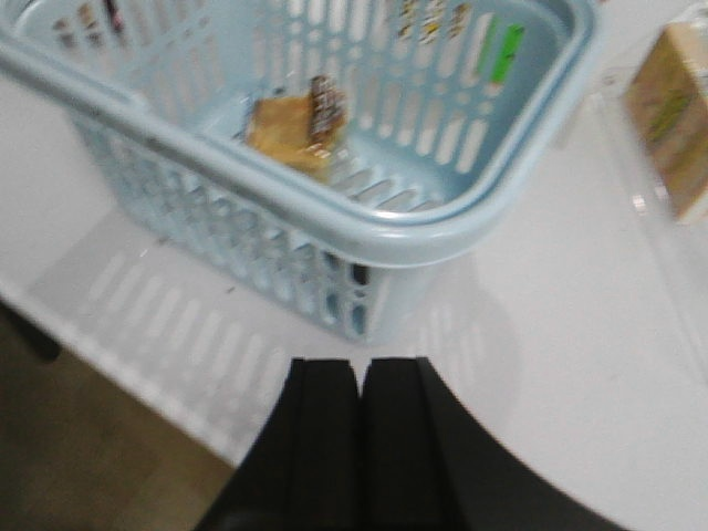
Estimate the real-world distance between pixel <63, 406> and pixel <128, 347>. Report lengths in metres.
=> ~0.924 m
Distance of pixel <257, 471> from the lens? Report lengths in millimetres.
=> ~79 mm
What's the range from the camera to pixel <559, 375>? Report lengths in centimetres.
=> ~38.8 cm
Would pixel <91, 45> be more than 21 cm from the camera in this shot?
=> yes
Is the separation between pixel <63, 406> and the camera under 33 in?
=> no
